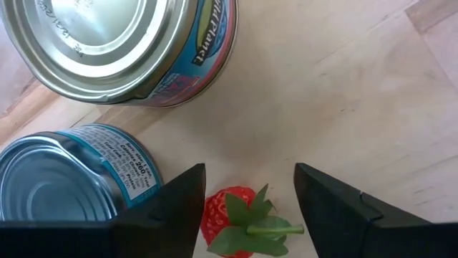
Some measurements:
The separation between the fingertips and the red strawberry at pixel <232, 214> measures 21 millimetres.
